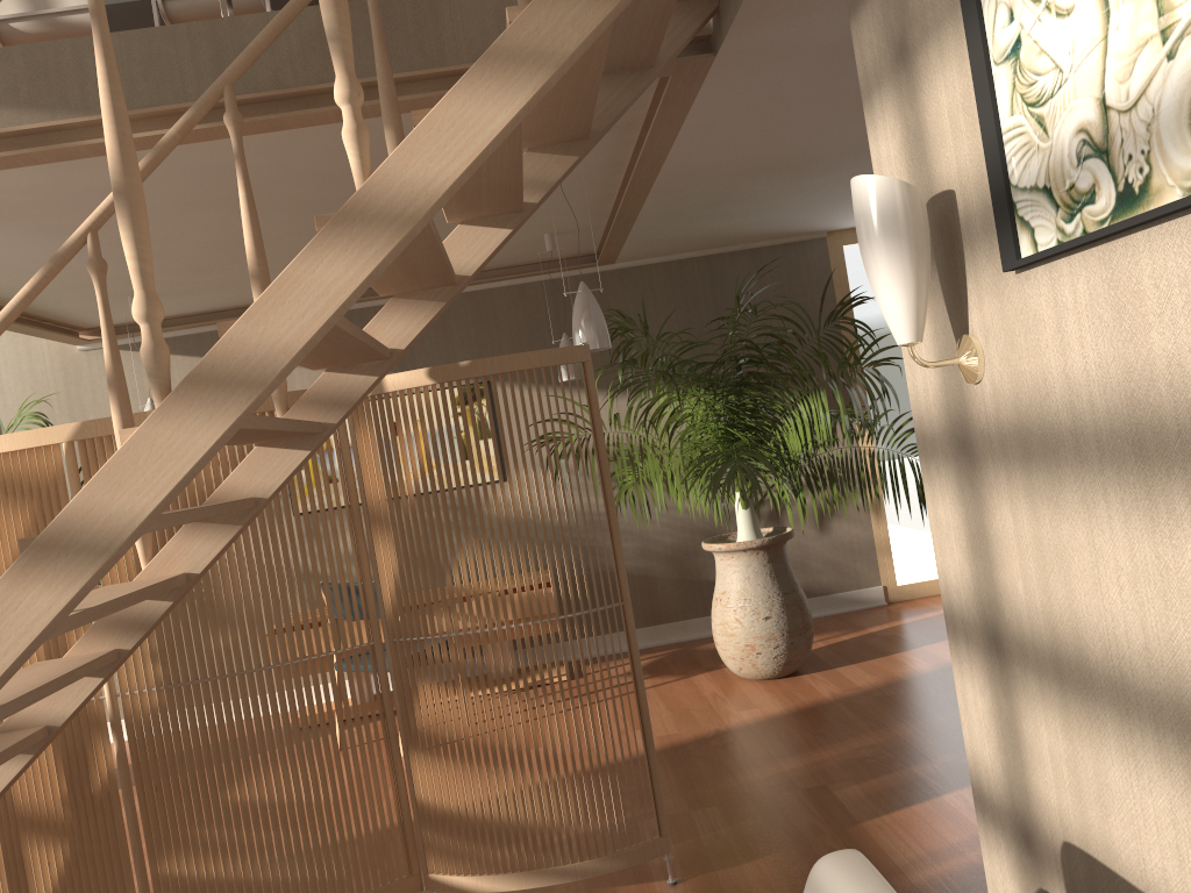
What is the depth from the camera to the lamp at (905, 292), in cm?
164.2
